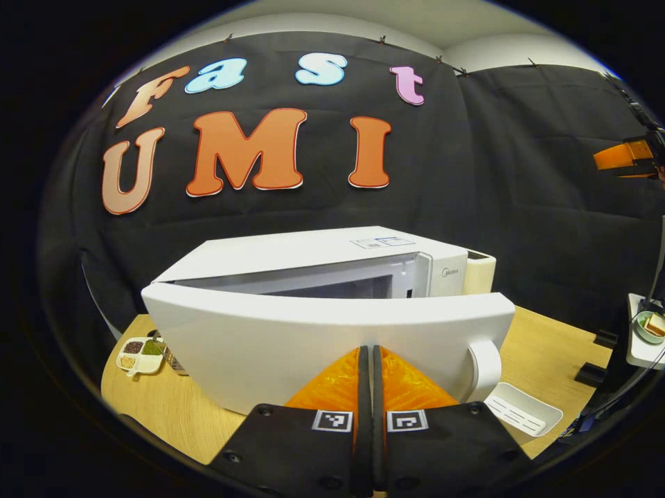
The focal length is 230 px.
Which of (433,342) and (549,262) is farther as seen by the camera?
(549,262)

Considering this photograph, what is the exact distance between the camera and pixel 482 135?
78.6cm

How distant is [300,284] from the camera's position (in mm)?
250

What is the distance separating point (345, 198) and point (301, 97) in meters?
0.442

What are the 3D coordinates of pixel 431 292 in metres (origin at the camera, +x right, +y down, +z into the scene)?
(0.129, 0.066, 0.267)

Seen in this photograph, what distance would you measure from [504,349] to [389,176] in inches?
28.11

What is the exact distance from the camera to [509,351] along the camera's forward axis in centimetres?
30.4

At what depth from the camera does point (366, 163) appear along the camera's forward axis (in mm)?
710

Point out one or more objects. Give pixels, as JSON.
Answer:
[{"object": "divided dish", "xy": [139, 353]}, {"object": "ribbed white tray", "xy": [524, 409]}, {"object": "light wooden table", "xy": [187, 408]}]

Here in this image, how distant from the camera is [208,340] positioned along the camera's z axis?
5.28 inches

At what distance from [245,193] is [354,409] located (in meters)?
0.660

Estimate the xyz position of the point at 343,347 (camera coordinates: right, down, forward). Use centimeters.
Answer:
(0.5, 7.1, 12.9)

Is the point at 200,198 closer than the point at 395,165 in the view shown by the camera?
Yes

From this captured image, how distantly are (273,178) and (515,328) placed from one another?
816 millimetres

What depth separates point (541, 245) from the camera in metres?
0.633

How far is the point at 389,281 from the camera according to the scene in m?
0.289

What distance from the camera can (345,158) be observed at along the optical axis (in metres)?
0.682

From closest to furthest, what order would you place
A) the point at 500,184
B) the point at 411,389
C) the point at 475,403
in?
the point at 475,403 < the point at 411,389 < the point at 500,184
